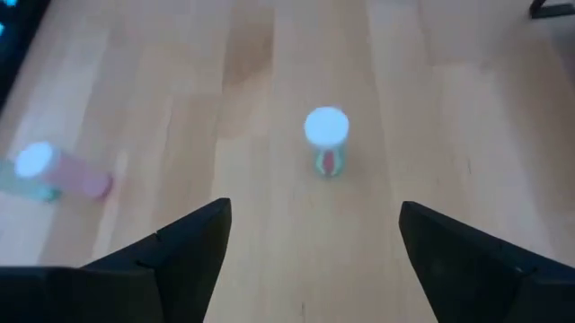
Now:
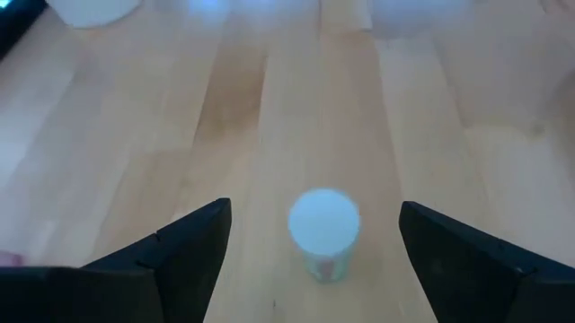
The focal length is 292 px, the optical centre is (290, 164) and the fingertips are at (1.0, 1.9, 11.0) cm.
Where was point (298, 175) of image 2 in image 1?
[305, 104]
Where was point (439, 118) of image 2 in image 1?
[413, 59]
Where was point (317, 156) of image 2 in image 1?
[319, 92]
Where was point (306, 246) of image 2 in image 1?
[315, 140]
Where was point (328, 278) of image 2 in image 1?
[330, 174]
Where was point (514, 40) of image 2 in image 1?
out of view
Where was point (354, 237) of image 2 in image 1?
[347, 134]
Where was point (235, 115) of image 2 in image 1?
[253, 65]
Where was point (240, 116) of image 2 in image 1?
[257, 65]
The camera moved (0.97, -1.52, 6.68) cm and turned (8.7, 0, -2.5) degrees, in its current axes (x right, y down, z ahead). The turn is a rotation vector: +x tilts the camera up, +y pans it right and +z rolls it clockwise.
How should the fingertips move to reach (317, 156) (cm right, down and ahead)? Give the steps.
In image 1: (319, 92)
Lens distortion: small, but the shift is too small to rely on once the turn is undone
Depth ≈ 19.5 cm
Right of the camera = (x - centre x) * depth / focal length = (317 - 290) * 19.5 / 292 = 1.8 cm
Down from the camera = (y - centre y) * depth / focal length = (156 - 164) * 19.5 / 292 = -0.5 cm
Offset = (right, down, depth) - fingertips = (1.8, -0.5, 19.5) - (1.0, 1.9, 11.0) = (0.8, -2.4, 8.5) cm
If I closed now, would that point be between the fingertips? no
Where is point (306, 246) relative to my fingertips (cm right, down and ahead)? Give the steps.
In image 1: (315, 140)
Lens distortion: small
With the camera's turn undone = (315, 140) rotated by (-8.7, 0, 2.5) degrees = (315, 186)
Parallax in y = 186 - 246 = -60 px
Pixels from centre = 186 - 164 = 22 px
Depth = (focal length * move down - pixels from centre * move ahead) / parallax = (292 * (-1.52) - 22 * 6.68) / (-60) = (-443.84 - 146.96) / (-60) = -590.8 / (-60) = 9.8 cm
Right of the camera = (x - centre x) * depth / focal length = (306 - 290) * 9.8 / 292 = 0.5 cm
Down from the camera = (y - centre y) * depth / focal length = (246 - 164) * 9.8 / 292 = 2.8 cm
Offset = (right, down, depth) - fingertips = (0.5, 2.8, 9.8) - (1.0, 1.9, 11.0) = (-0.5, 0.9, -1.2) cm
If I closed now, would that point be between the fingertips? yes
